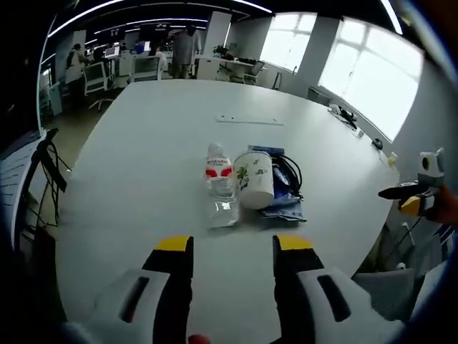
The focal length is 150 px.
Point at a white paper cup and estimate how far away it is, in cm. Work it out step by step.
Pixel: (253, 165)
Edges: (251, 151), (256, 208)
Size in the image = sqrt((256 - 251)**2 + (208 - 151)**2) = 57 px
Actual size ~ 9.6 cm
Depth = focal length * actual size / size in the image = 150 * 9.6 / 57 = 25.3 cm
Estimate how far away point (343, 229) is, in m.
0.281
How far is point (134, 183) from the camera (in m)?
0.253
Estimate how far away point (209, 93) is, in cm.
68.1
